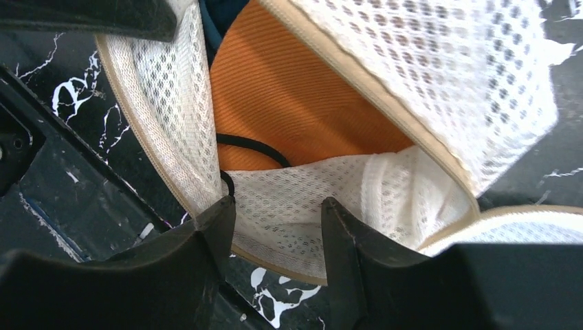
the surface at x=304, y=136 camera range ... 0.154m
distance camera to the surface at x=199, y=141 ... 0.142m
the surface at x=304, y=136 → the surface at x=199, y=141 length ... 0.052m
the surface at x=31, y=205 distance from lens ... 0.240m
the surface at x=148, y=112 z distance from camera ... 0.137m
